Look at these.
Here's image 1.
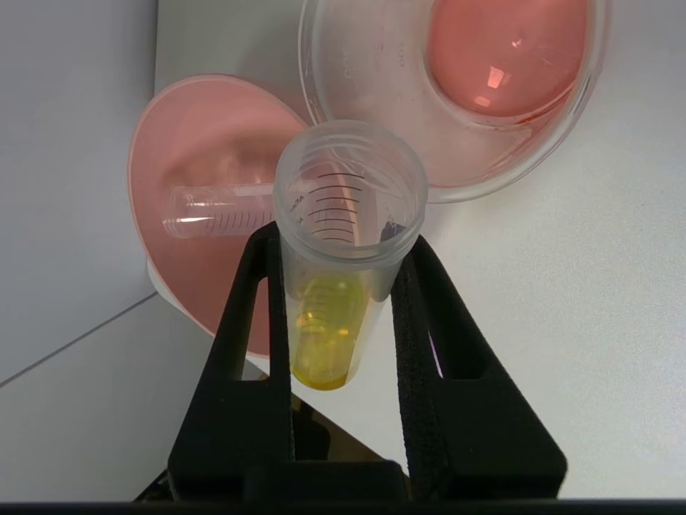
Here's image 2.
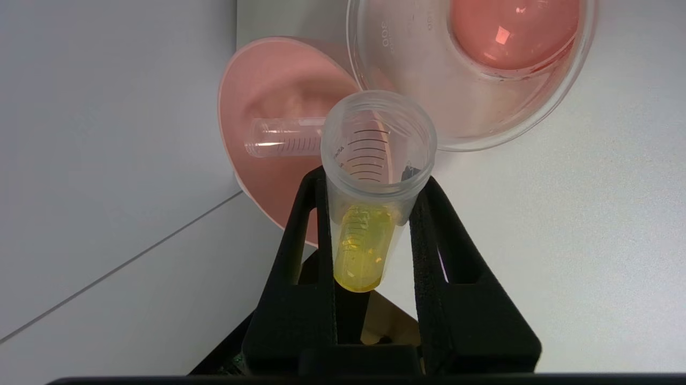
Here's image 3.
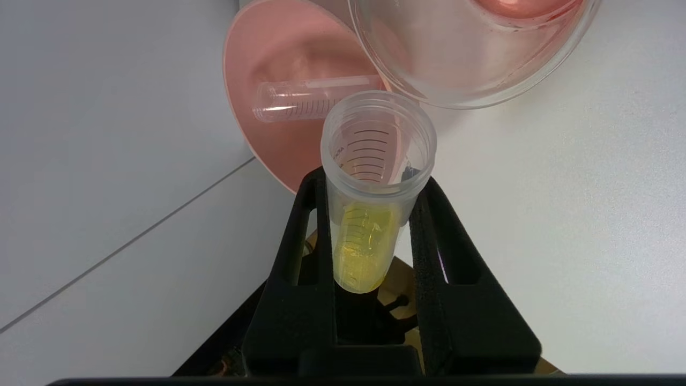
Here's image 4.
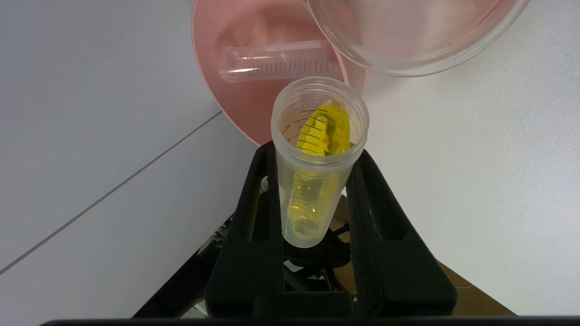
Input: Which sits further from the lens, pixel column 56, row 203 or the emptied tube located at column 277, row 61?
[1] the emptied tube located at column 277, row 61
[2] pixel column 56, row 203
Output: [2]
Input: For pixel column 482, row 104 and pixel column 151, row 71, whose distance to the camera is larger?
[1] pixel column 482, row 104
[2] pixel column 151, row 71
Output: [2]
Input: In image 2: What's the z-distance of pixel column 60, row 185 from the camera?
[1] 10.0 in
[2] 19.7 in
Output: [1]
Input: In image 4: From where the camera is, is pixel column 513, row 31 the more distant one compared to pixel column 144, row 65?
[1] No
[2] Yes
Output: [1]
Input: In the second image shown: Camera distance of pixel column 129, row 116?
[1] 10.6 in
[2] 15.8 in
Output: [1]
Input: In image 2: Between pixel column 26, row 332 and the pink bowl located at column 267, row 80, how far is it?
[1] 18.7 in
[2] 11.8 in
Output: [2]
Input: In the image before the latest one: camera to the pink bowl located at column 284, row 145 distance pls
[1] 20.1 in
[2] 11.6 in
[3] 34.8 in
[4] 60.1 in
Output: [2]
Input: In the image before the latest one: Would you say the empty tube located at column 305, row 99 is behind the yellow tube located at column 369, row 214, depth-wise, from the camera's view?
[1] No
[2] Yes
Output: [2]
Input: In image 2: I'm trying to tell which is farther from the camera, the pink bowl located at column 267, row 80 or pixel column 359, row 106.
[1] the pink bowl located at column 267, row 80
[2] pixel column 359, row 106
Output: [1]
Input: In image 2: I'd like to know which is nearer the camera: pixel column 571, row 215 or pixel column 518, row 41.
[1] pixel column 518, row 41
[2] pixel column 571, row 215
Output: [1]
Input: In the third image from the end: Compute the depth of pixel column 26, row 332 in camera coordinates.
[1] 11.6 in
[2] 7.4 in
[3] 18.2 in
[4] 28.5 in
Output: [1]
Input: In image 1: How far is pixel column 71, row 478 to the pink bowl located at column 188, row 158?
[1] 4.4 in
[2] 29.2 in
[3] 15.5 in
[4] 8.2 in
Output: [3]
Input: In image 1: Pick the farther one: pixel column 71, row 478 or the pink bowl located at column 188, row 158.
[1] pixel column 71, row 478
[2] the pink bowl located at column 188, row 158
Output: [1]
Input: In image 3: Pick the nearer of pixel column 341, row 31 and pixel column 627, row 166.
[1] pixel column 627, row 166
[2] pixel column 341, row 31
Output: [1]
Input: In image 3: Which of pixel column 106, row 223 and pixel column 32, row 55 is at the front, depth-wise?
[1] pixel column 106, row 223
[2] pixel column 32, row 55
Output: [2]
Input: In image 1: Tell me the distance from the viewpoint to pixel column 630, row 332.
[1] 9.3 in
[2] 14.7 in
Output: [1]
